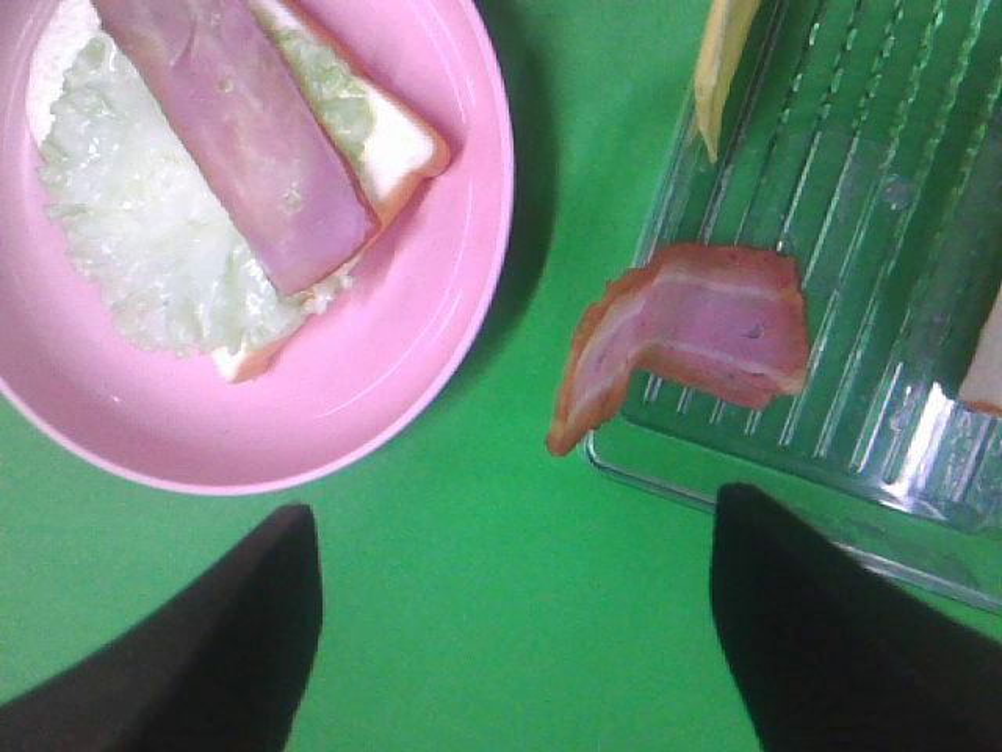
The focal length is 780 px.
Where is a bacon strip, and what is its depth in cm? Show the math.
Pixel: (221, 82)
Endpoints: (190, 151), (295, 81)
Span in pixels = √((295 − 190)² + (151 − 81)²) = 126 px
Real span ≈ 4.2 cm
Distance from the camera = focal length × real span ÷ span in pixels = 780 × 4.2 ÷ 126 = 26.0 cm
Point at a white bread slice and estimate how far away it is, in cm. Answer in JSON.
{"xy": [404, 152], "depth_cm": 25.1}
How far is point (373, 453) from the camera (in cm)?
29.0
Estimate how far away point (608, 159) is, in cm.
26.4
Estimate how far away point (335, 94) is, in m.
0.250
